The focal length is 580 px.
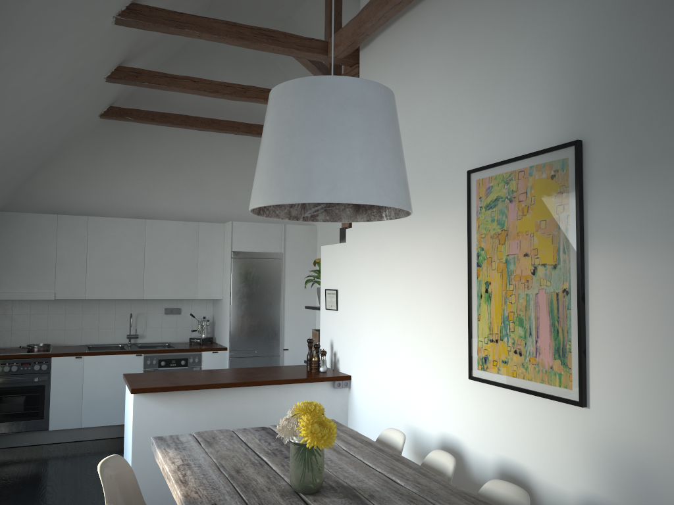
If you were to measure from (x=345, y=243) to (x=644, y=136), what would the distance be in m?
2.83

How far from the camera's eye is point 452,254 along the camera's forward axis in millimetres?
3496

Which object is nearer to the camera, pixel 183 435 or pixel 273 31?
pixel 183 435

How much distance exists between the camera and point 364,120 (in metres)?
2.25

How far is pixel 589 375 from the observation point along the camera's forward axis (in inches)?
100

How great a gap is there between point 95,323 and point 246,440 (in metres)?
4.24

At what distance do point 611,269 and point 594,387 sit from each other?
52 centimetres

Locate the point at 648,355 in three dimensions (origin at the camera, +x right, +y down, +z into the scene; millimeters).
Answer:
(1220, 404, 2289)

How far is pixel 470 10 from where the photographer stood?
341 cm

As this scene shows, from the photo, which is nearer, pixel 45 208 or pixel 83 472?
pixel 83 472

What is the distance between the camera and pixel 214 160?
24.4 feet

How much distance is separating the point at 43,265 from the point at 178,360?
1728 mm

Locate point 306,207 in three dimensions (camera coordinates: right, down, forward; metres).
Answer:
(-0.15, -0.22, 2.81)

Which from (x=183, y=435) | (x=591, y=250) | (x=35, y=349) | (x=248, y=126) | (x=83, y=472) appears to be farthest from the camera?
(x=248, y=126)

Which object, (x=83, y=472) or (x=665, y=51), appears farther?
(x=83, y=472)

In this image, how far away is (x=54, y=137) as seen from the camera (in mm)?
5588

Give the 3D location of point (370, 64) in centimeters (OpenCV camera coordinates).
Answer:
(26, -147, 457)

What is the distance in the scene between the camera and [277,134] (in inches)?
90.4

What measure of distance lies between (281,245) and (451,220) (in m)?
3.70

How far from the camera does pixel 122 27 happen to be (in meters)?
4.46

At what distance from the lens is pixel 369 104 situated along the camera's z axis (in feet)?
7.48

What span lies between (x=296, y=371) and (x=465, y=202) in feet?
7.34

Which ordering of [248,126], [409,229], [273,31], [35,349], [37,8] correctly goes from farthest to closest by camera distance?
[248,126] → [35,349] → [273,31] → [409,229] → [37,8]
